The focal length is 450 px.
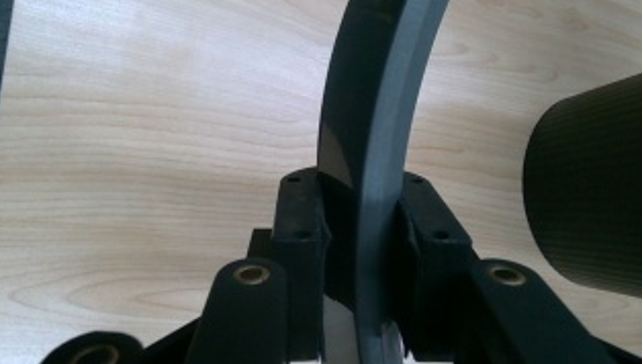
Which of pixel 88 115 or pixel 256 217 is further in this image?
pixel 256 217

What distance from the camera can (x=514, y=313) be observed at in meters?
0.06

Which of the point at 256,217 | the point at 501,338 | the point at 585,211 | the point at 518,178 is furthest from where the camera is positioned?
the point at 518,178

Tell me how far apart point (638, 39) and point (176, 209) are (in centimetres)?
54.5

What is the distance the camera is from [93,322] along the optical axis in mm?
264

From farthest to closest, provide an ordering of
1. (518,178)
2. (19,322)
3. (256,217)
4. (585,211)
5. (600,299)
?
(600,299), (518,178), (585,211), (256,217), (19,322)

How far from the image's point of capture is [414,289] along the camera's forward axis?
79 millimetres

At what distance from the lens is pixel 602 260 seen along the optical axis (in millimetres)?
371

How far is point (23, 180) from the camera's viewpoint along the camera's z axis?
9.98 inches

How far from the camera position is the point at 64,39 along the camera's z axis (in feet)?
0.88

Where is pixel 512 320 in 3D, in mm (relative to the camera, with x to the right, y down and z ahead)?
(27, 19, 62)

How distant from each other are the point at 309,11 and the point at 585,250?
301 mm

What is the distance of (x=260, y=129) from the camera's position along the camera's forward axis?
1.043ft

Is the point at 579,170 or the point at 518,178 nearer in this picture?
the point at 579,170

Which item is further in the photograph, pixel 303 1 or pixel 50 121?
pixel 303 1

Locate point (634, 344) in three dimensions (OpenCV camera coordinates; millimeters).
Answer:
(332, 172, 477)

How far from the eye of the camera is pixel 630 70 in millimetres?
508

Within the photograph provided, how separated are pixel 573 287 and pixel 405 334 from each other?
1.423 ft

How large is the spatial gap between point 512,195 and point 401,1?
14.88 inches

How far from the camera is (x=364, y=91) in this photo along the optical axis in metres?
0.08

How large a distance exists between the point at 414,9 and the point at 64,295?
26.6 centimetres

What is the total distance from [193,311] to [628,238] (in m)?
0.32

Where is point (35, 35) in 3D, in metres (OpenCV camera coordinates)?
(-0.172, -0.088, 0.261)
